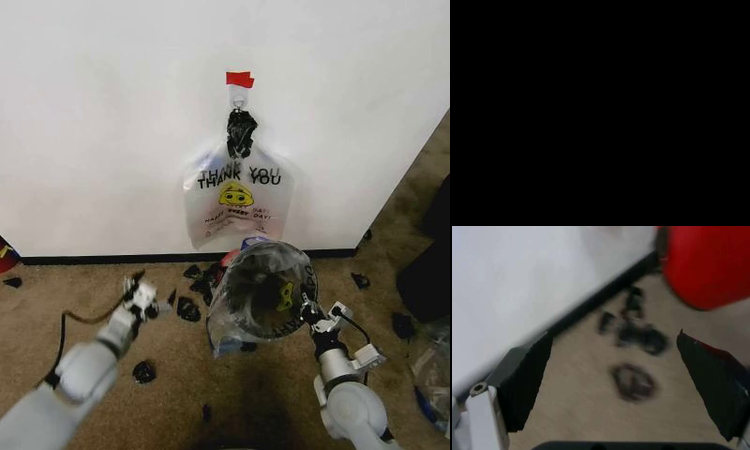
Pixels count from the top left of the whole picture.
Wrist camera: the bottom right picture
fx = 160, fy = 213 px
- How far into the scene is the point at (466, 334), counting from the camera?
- 34.6 centimeters
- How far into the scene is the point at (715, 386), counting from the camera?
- 9.0 centimeters
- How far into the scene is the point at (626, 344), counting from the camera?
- 40.3 centimeters
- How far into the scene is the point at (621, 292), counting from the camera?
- 48.5 centimeters
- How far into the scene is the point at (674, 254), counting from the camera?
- 25.1 centimeters
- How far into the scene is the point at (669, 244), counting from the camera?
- 25.6 centimeters
